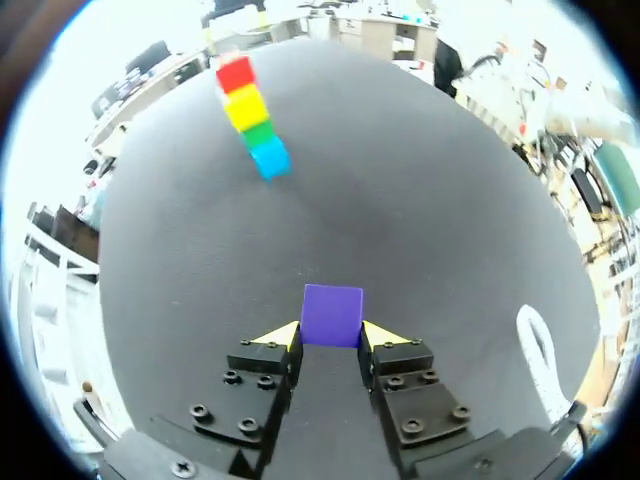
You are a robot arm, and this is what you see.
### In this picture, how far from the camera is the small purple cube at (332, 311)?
103 mm.

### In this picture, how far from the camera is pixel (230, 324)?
153 mm.

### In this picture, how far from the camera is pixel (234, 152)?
229 mm.

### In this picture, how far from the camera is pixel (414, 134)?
224 mm.

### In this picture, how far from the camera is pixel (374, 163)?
206 mm.

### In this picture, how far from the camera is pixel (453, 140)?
220 mm.

